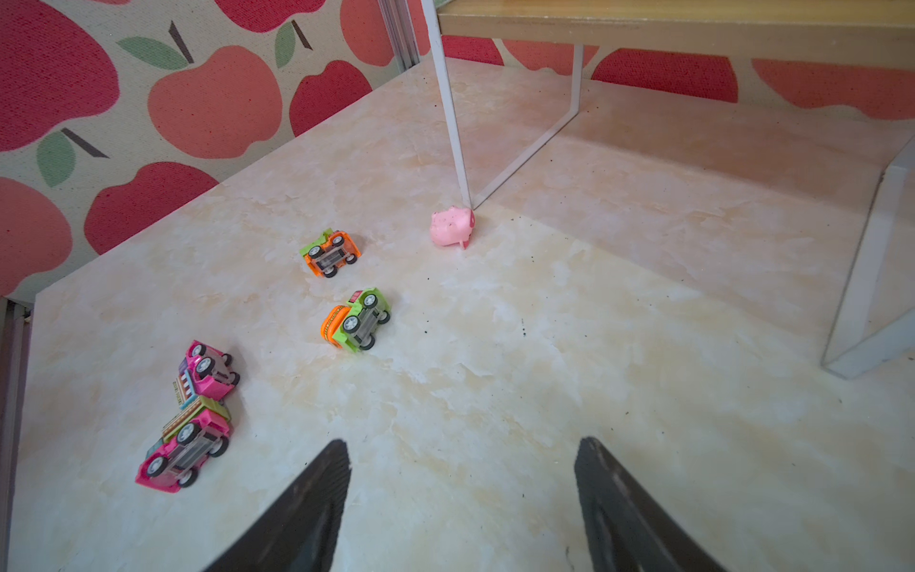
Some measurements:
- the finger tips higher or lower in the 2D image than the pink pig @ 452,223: lower
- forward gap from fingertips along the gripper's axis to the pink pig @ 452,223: 0.213 m
